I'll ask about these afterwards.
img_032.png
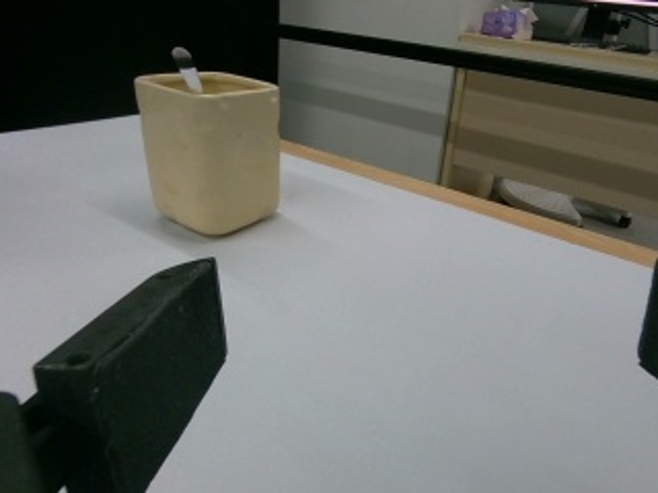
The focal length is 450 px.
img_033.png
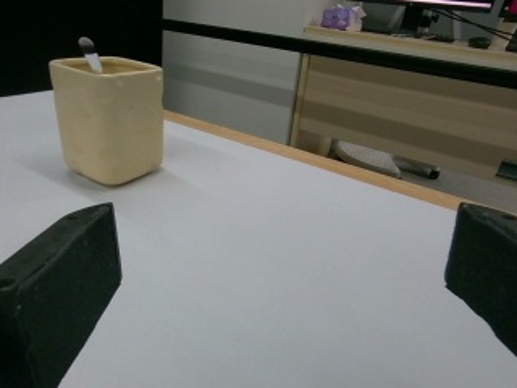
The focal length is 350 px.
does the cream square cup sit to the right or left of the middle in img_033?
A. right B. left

B

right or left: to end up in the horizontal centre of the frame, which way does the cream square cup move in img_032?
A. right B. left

A

